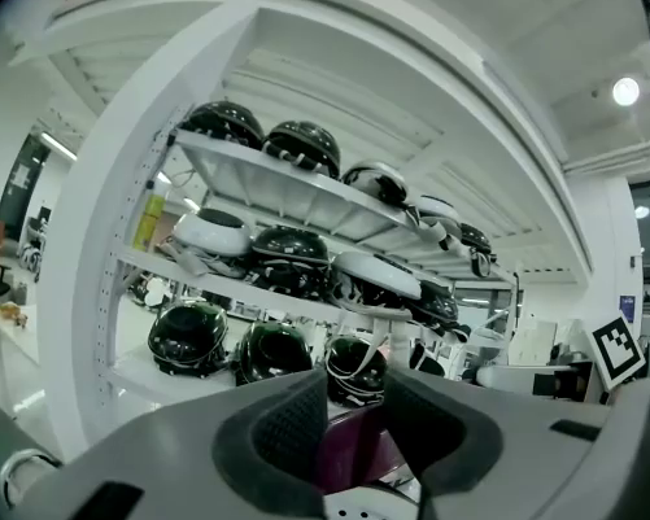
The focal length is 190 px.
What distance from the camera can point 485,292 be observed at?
407.3 cm

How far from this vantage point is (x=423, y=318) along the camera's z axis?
74.7 centimetres

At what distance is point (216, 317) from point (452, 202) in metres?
2.54

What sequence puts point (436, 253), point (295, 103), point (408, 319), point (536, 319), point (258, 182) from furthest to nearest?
point (536, 319) → point (295, 103) → point (436, 253) → point (258, 182) → point (408, 319)

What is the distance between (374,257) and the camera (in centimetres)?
71.9

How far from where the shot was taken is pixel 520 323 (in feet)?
8.31

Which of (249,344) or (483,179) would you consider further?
(483,179)

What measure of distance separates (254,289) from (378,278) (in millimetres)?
392

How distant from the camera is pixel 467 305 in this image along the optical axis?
442.4cm

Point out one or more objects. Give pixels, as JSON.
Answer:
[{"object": "lid", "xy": [349, 444]}]

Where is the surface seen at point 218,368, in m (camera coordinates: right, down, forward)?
(-0.463, 0.448, 0.727)

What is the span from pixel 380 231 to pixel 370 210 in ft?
0.92

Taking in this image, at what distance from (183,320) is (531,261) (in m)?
4.63

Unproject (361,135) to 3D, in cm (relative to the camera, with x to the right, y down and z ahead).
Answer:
(29.6, -113.0, 160.4)

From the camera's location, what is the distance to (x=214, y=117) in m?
0.55

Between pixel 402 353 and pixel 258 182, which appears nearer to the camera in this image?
pixel 402 353

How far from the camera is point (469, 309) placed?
4352 millimetres

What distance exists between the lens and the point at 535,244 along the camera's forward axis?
1.72 m
